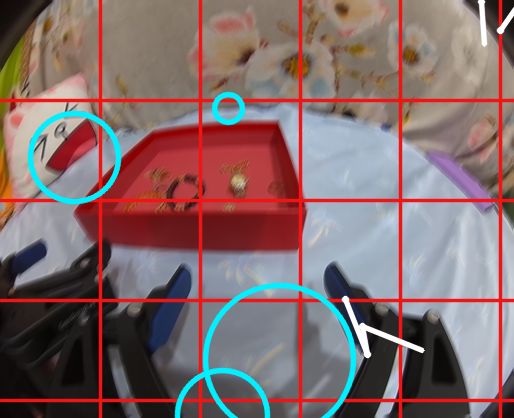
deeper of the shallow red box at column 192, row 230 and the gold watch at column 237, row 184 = The gold watch
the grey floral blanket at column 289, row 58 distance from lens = 34.8 centimetres
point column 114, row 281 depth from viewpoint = 14.8 centimetres
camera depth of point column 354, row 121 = 41.2 centimetres
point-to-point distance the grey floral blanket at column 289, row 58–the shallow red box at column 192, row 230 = 43.9 centimetres
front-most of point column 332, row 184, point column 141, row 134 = Point column 332, row 184
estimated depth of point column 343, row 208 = 22.7 centimetres
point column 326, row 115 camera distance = 46.8 centimetres
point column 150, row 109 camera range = 45.2 centimetres
